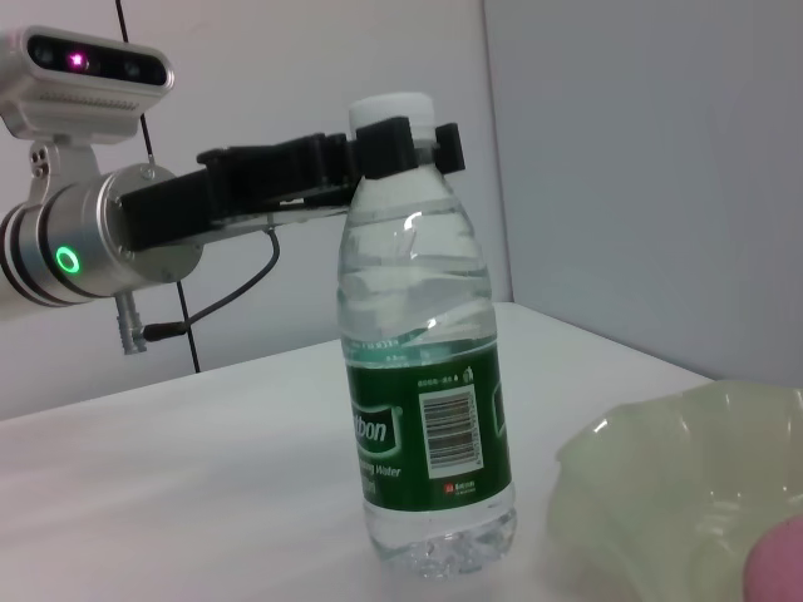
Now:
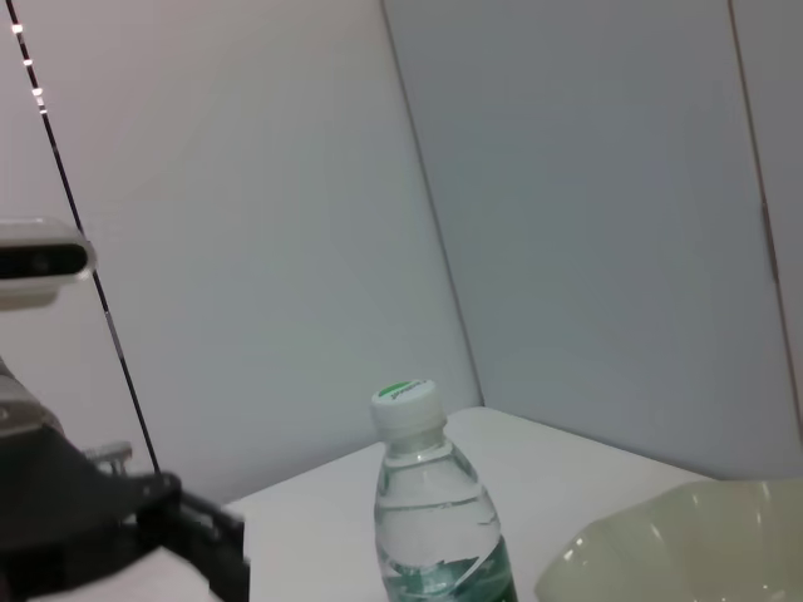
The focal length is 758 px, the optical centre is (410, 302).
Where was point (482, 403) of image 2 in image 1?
[511, 298]
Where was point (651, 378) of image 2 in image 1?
[696, 286]
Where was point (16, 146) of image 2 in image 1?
out of view
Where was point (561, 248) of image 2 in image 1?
[624, 142]
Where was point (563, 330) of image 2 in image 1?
[611, 230]
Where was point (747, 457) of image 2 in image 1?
[781, 374]
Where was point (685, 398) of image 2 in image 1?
[728, 309]
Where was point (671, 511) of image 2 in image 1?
[703, 407]
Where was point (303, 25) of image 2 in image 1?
out of view
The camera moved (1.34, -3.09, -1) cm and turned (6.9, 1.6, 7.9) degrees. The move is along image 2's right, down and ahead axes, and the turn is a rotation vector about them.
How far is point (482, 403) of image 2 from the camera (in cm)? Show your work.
In image 1: (511, 298)
Lens distortion: small
With the camera's turn undone = (511, 298) rotated by (-6.9, -1.6, -7.9) degrees = (495, 377)
Disparity in y = 377 - 403 = -26 px
Pixels from centre = 377 - 302 = 75 px
Depth = (focal length * move down - pixels from centre * move ahead) / disparity = (758 * (-3.09) - 75 * (-1)) / (-26) = (-2342.22 - (-75)) / (-26) = -2267.22 / (-26) = 87.2 cm
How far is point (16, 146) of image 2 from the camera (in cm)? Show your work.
In image 1: out of view, so can't triangulate
Depth: about 69.2 cm
